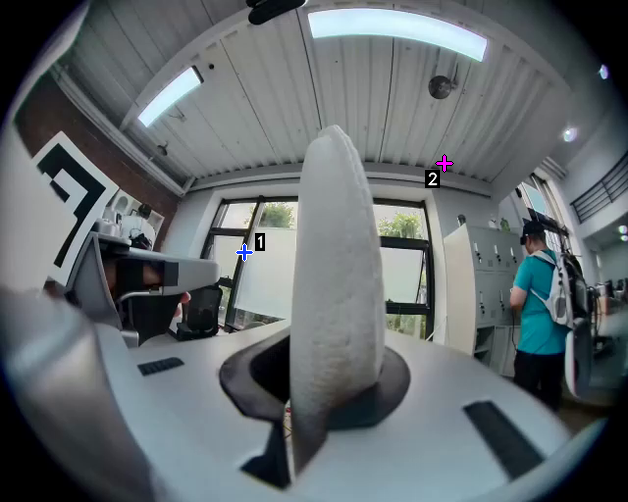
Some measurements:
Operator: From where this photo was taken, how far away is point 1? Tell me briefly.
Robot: Looking through the camera, point 1 is about 2.07 metres away.
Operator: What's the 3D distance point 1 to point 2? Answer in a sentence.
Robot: The real-world distance between point 1 and point 2 is approximately 3.08 metres.
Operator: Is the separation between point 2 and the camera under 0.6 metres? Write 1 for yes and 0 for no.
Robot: 0
